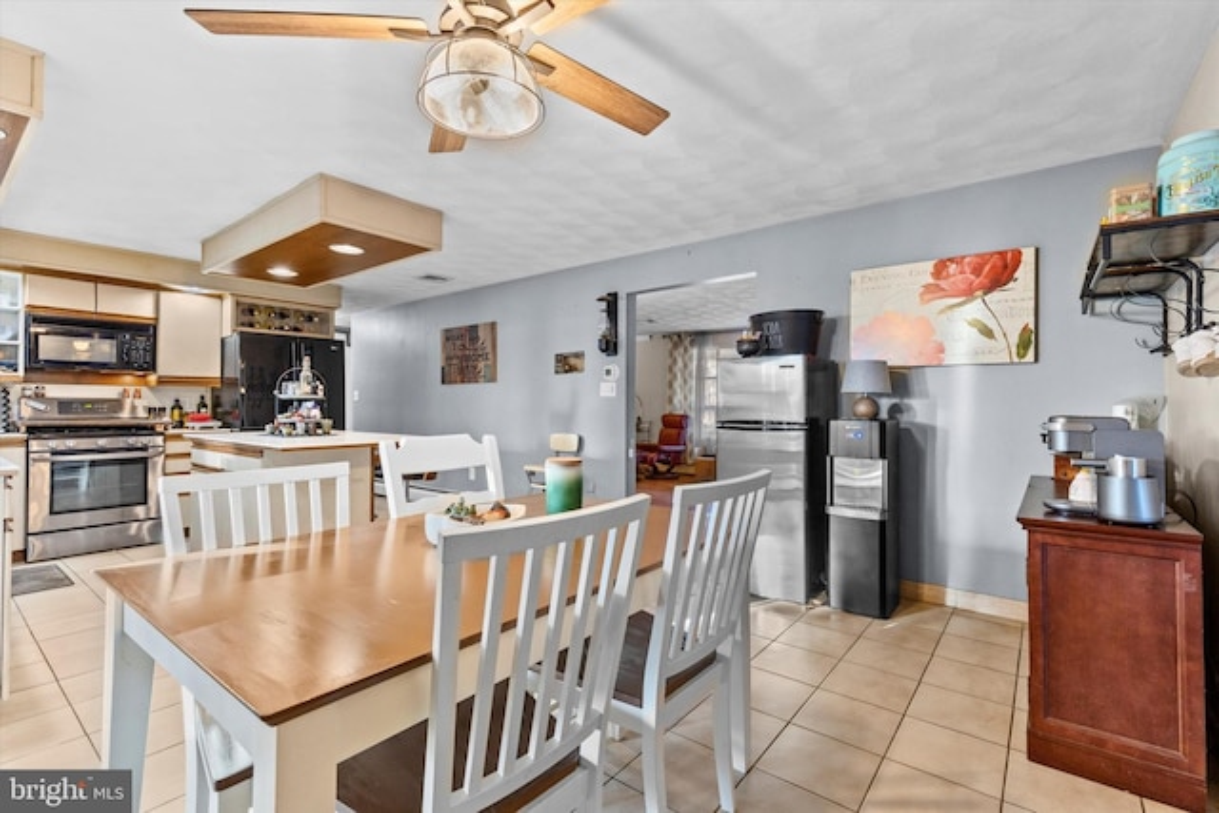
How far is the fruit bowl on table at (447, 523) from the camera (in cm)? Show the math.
Edges: (425, 537), (524, 505)
Physical size ≈ 27.4 cm
Size in pixels = √((524 − 425)² + (537 − 505)²) = 104 px
Focal length ≈ 580 px
Depth = focal length × physical size ÷ size in pixels = 580 × 27.4 ÷ 104 = 152.8 cm
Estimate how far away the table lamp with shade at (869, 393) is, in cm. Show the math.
Edges: (866, 359), (866, 420)
Physical size ≈ 33.4 cm
Size in pixels = 420 − 359 = 61 px
Depth = focal length × physical size ÷ size in pixels = 580 × 33.4 ÷ 61 = 317.6 cm
